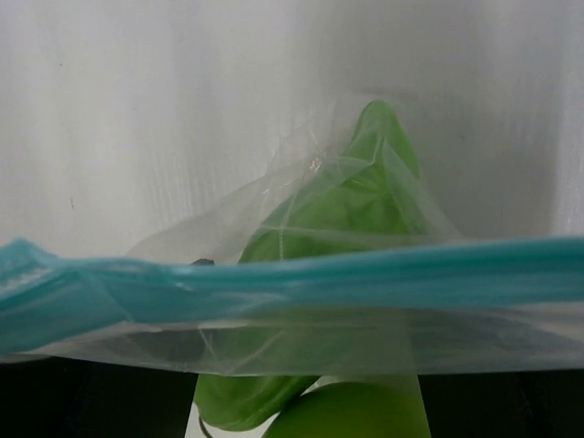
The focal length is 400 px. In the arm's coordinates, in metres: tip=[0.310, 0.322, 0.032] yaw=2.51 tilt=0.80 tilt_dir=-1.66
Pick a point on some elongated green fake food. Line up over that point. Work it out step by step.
Elongated green fake food: at (360, 198)
Spot straight below the gripper: (328, 253)
Error right in the picture ≈ 0.019 m
Error up in the picture ≈ 0.028 m
Picture right, in the arm's axes = (cos(yaw), sin(yaw)) = (cos(2.51), sin(2.51)) = (-0.807, 0.590)
Picture up, in the arm's axes = (-sin(yaw), cos(yaw)) = (-0.590, -0.807)
Move = error right · picture right + error up · picture up = 0.019 · (-0.807, 0.590) + 0.028 · (-0.590, -0.807) = (-0.032, -0.011) m
Goal = tip + move = (0.310, 0.322) + (-0.032, -0.011) = (0.278, 0.311) m
Distance to move = √((-0.032)² + (-0.011)²) = 0.034 m
Lined up already (within 0.02 m)? 0.034 ≥ 0.02, so no
